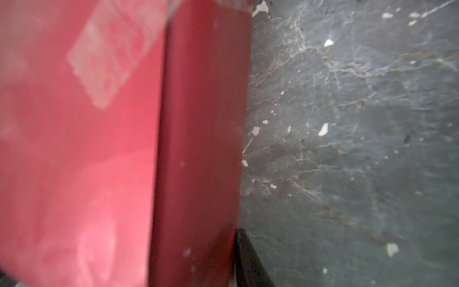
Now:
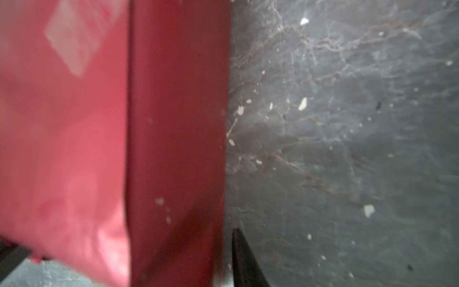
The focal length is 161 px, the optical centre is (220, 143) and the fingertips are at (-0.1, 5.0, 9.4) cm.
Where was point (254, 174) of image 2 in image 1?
[268, 198]
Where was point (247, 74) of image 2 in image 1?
[265, 94]
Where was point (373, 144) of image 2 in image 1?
[399, 179]
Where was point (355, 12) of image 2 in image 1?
[385, 37]
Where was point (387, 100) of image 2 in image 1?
[417, 133]
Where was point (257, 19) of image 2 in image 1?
[278, 37]
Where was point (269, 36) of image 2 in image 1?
[290, 55]
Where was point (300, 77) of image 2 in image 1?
[322, 101]
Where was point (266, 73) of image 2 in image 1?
[285, 94]
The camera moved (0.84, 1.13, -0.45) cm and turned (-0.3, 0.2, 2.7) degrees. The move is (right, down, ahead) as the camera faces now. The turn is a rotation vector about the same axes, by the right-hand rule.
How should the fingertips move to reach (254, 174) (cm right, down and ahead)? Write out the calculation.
Match in image 1: (268, 198)
Lens distortion: small
With the camera's turn undone = (268, 198) rotated by (0.3, -0.2, -2.7) degrees = (270, 195)
Disparity in y = 195 - 174 = 21 px
Pixels from centre = 195 - 143 = 52 px
Depth = (focal length · move down - pixels from centre · move ahead) / disparity = (161 · 1.13 - 52 · (-0.45)) / 21 = (181.93 - (-23.4)) / 21 = 205.33 / 21 = 9.8 cm
Right of the camera ≈ 2.1 cm
Down from the camera ≈ 1.7 cm
Offset = (right, down, depth) - fingertips = (2.1, 1.7, 9.8) - (-0.1, 5.0, 9.4) = (2.2, -3.3, 0.4) cm
Between the fingers? no
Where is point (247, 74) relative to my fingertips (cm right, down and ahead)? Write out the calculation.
Match in image 1: (265, 94)
Lens distortion: small, but non-square pixels can throw off triangulation
Depth ≈ 10.4 cm
Right of the camera ≈ 1.8 cm
Down from the camera ≈ -4.2 cm
Offset = (right, down, depth) - fingertips = (1.8, -4.2, 10.4) - (-0.1, 5.0, 9.4) = (1.9, -9.2, 1.0) cm
Between the fingers? no
